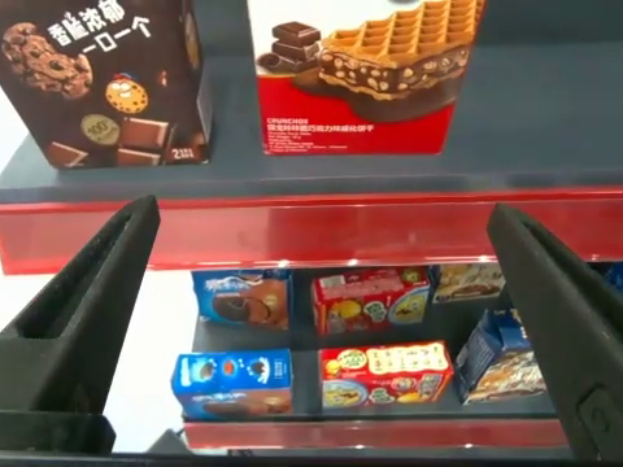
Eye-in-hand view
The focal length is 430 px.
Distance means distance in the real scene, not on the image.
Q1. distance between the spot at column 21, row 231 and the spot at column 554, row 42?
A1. 346 millimeters

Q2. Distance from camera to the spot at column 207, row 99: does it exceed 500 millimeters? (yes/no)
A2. no

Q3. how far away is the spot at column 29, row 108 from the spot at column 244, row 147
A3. 101 millimeters

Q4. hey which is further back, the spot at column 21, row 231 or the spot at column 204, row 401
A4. the spot at column 204, row 401

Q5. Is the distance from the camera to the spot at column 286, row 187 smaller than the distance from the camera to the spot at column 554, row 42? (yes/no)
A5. yes

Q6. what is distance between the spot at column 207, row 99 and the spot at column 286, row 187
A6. 63 millimeters

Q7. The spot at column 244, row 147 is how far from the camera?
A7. 225 millimeters

